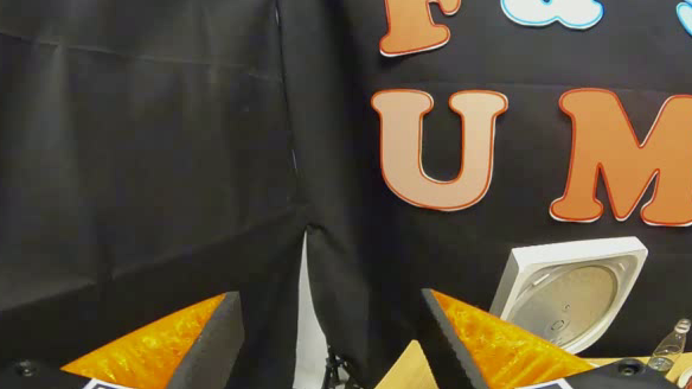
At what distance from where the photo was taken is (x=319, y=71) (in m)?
0.98

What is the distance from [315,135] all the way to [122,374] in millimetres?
957

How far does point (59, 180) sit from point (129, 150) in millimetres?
143

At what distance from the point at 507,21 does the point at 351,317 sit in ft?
3.32

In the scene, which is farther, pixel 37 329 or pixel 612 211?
pixel 612 211

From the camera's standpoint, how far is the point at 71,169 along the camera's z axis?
43.3 centimetres

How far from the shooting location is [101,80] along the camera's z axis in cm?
47.9

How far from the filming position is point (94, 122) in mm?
470

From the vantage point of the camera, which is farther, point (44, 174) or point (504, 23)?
point (504, 23)

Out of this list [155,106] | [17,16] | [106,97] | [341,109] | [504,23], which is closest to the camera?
[17,16]

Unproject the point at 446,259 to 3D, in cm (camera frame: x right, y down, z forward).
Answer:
(25.1, 18.9, 92.3)

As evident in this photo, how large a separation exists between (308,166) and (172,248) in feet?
1.67

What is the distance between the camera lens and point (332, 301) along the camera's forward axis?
1.11 m

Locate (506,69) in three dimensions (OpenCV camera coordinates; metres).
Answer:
(0.355, -0.297, 0.730)

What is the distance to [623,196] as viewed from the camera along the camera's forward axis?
25.46 inches

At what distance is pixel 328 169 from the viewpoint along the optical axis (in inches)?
40.35

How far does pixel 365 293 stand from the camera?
44.27 inches

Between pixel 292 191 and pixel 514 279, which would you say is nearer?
pixel 514 279

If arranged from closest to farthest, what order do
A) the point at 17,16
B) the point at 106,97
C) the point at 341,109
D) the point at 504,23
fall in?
the point at 17,16
the point at 106,97
the point at 504,23
the point at 341,109

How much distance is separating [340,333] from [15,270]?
0.96m

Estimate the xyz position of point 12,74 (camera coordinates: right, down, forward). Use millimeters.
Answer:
(-449, -163, 336)

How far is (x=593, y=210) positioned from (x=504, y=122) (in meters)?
0.30

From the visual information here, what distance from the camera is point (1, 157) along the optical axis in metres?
0.33
